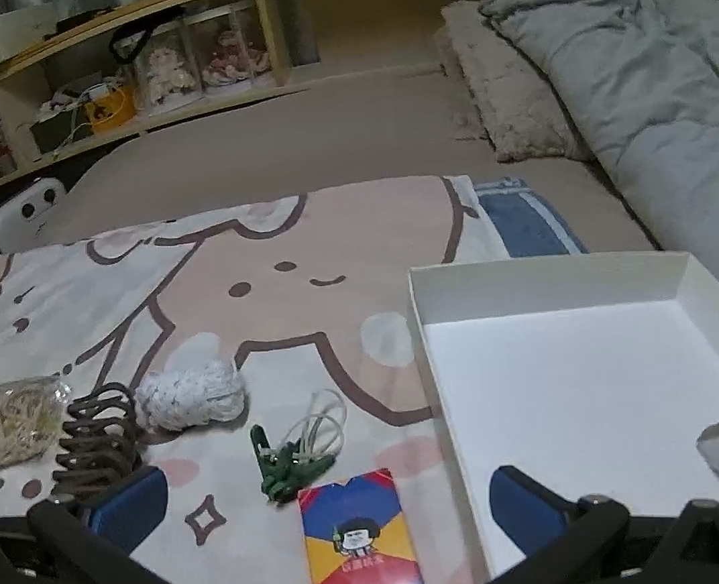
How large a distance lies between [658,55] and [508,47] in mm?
250

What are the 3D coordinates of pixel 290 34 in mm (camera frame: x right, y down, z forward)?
(-168, -673, 1170)

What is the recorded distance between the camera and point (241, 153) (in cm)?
80.5

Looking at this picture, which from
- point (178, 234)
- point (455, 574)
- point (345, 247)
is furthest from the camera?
point (178, 234)

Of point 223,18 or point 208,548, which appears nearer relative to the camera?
point 208,548

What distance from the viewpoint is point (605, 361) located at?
13.52 inches

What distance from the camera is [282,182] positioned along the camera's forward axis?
692 millimetres

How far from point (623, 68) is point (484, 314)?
1.327 feet

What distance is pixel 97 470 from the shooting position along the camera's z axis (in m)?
0.279

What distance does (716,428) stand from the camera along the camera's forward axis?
0.860 ft

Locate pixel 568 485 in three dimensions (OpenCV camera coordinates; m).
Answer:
(0.127, 0.112, 0.264)

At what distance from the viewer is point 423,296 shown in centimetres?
37.0

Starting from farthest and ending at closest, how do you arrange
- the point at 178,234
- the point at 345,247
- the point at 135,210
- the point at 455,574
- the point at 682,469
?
the point at 135,210
the point at 178,234
the point at 345,247
the point at 682,469
the point at 455,574

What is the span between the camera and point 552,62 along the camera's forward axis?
60.0 centimetres

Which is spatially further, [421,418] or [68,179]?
[68,179]

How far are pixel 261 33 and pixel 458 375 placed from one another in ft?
3.067

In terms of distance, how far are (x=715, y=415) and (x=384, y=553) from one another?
258 mm

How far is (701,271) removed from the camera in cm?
35.8

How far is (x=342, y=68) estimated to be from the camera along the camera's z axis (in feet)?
3.539

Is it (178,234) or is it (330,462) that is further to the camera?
(178,234)

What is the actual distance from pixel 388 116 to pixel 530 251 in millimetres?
490

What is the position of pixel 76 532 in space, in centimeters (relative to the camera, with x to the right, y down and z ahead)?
(-4.6, 3.8, 6.5)

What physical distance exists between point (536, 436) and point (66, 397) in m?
0.389
